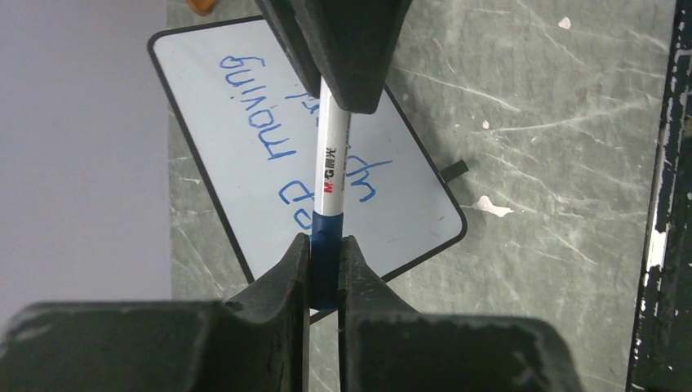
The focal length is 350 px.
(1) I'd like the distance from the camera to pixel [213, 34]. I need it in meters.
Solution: I'd say 0.344 m.
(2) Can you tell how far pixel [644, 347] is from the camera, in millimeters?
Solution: 295 mm.
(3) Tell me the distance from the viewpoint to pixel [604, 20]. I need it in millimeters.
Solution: Close to 294 mm.
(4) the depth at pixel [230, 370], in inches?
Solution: Somewhere near 1.6 in.
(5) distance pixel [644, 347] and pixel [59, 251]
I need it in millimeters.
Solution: About 742 mm.
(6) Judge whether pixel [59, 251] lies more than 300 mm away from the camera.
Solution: yes
